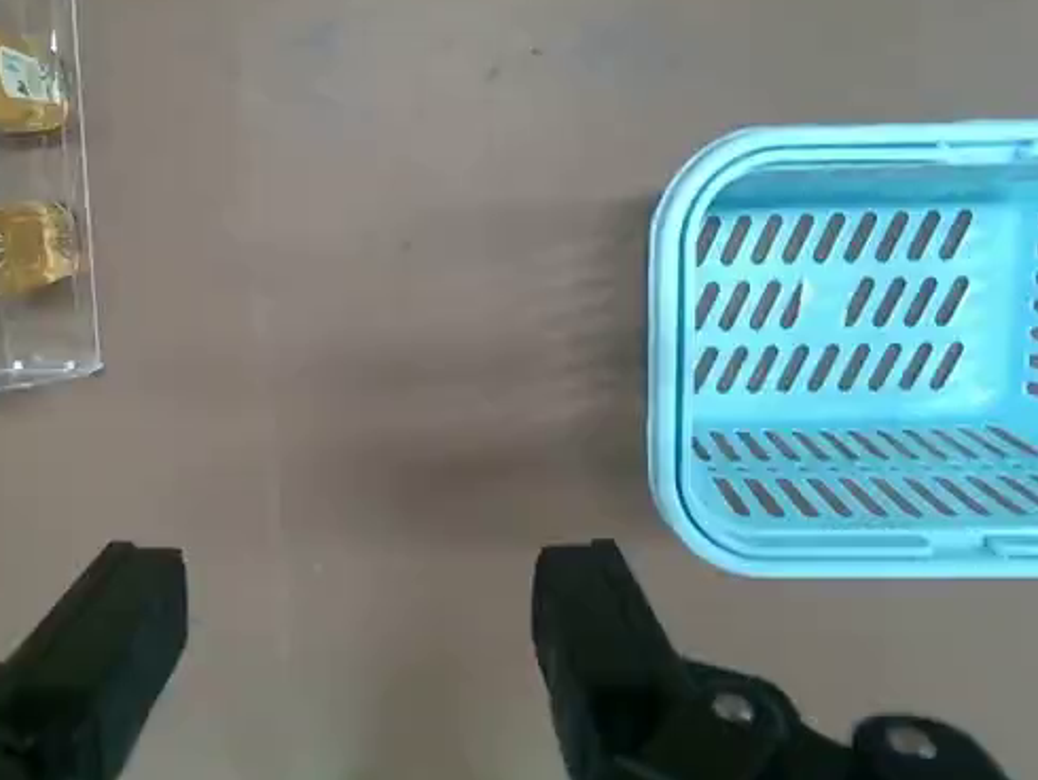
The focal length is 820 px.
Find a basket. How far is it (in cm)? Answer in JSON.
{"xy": [869, 291], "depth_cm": 58.0}
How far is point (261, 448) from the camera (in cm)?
62.2
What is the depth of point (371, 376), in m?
0.61
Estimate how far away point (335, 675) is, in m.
0.65
